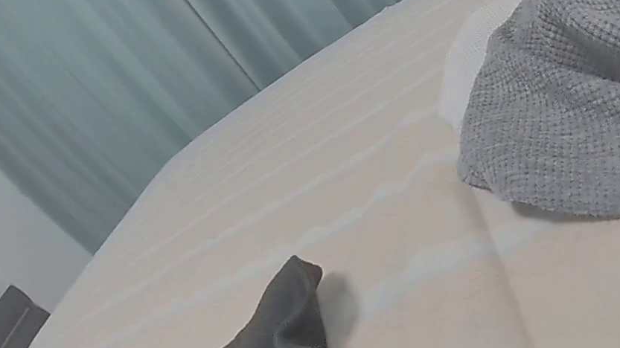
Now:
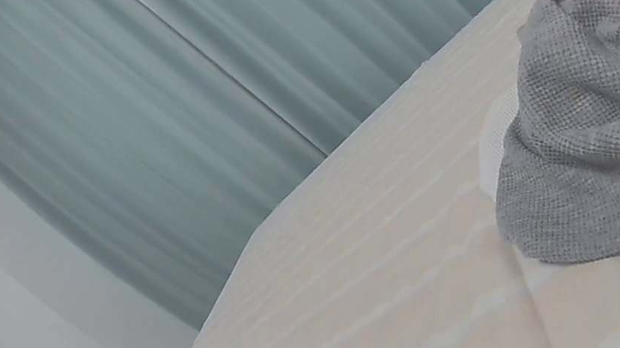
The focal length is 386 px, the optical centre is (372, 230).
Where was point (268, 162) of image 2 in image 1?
[202, 90]
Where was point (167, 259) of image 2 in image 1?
[78, 180]
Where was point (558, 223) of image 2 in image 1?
[564, 154]
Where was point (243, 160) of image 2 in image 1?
[174, 83]
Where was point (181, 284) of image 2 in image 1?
[91, 210]
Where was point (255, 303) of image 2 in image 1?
[147, 233]
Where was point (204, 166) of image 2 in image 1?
[131, 82]
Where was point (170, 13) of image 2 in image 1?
out of view
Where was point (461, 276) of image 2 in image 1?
[394, 220]
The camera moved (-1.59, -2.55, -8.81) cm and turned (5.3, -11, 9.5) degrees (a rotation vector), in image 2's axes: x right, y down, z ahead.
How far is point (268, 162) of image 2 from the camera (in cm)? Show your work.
Match in image 1: (202, 90)
Lens distortion: too large to triangulate
Depth ≈ 169.5 cm
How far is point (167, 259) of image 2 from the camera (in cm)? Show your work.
Match in image 1: (78, 180)
Lens distortion: too large to triangulate
Depth ≈ 217.9 cm
